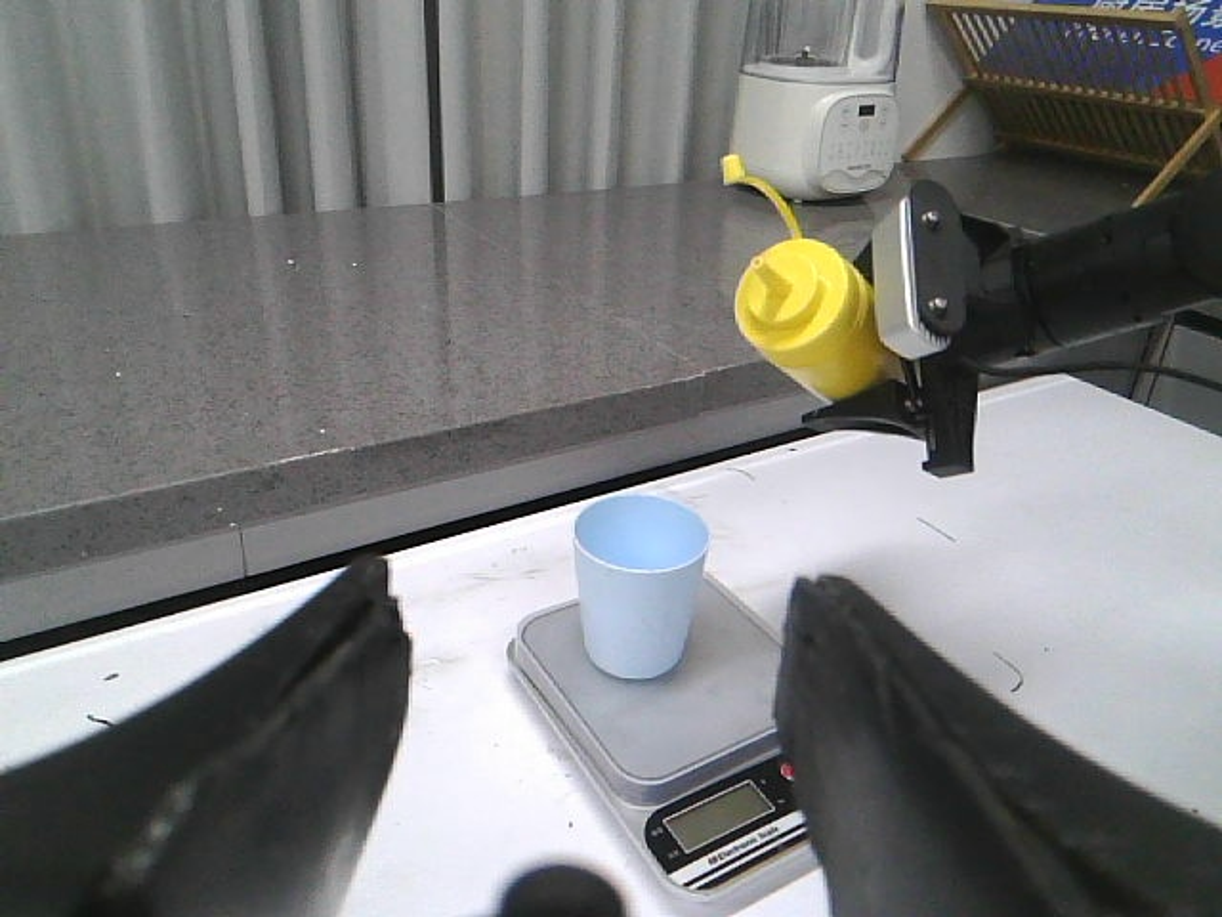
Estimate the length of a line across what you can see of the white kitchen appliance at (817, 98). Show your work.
Physical size ≈ 21.8 cm
Endpoints: (737, 96), (894, 101)
Apparent size = √((894 − 737)² + (101 − 96)²) = 157 px
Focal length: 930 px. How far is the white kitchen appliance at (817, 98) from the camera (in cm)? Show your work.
Depth = focal length × physical size / apparent size = 930 × 21.8 / 157 = 129.1 cm
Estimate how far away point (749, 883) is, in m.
0.440
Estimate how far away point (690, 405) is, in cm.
78.2
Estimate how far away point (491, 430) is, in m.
0.688
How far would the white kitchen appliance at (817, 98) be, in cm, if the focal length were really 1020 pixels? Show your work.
Depth = focal length × physical size / apparent size = 1020 × 21.8 / 157 = 141.6 cm
